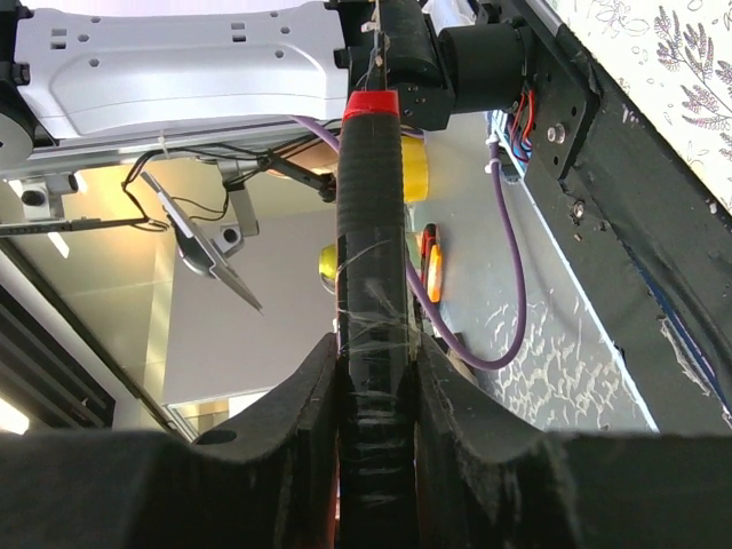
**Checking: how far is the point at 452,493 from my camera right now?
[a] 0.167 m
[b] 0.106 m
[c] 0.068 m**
c

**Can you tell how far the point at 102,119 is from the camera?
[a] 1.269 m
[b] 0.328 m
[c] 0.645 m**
b

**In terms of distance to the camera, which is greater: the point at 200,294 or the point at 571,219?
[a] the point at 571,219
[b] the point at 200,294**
b

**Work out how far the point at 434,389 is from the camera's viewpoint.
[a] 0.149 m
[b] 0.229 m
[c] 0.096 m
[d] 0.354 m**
c

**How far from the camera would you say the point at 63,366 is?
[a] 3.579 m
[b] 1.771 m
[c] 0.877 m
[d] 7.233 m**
a

